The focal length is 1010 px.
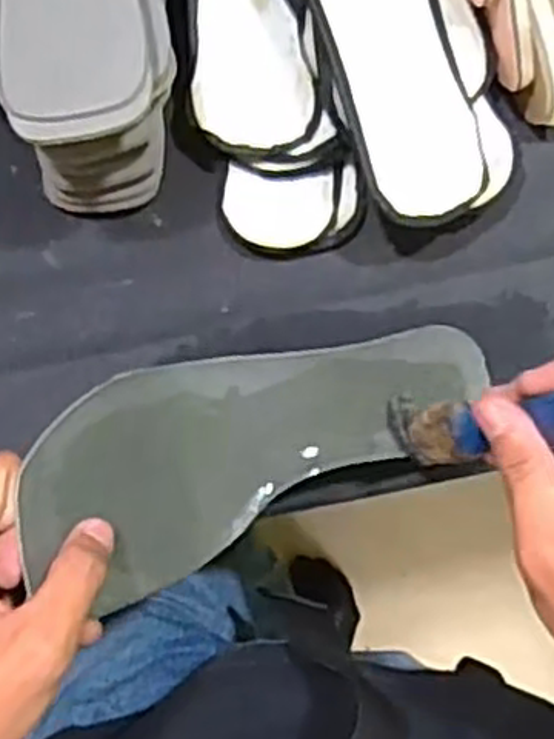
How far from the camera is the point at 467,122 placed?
18.75 inches

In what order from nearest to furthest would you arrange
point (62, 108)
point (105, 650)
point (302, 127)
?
point (62, 108), point (302, 127), point (105, 650)

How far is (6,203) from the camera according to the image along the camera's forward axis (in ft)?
1.705

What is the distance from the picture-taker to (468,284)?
20.20 inches

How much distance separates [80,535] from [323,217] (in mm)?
208

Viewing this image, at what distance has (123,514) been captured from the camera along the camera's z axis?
0.414m

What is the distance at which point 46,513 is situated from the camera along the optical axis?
38.0cm

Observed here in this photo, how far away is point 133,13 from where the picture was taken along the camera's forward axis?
410 mm

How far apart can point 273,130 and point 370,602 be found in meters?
0.952

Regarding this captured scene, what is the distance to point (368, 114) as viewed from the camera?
1.507 feet

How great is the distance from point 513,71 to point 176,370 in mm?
214

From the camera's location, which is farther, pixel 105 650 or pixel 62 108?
pixel 105 650

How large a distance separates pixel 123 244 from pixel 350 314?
0.394 ft

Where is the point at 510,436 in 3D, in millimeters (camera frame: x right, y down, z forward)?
(86, 25, 371)

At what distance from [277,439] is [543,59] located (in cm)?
21.5

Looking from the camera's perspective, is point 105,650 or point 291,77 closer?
point 291,77

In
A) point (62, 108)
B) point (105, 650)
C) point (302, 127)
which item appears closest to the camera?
point (62, 108)

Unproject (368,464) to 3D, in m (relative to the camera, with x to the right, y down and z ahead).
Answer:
(0.042, 0.044, 0.461)

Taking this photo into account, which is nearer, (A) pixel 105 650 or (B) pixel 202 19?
(B) pixel 202 19

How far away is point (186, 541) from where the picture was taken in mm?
429

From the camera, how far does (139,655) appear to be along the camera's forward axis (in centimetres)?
58.1

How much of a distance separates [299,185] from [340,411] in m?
0.121

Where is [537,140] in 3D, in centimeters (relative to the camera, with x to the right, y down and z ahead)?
(13.2, -11.5, 51.0)
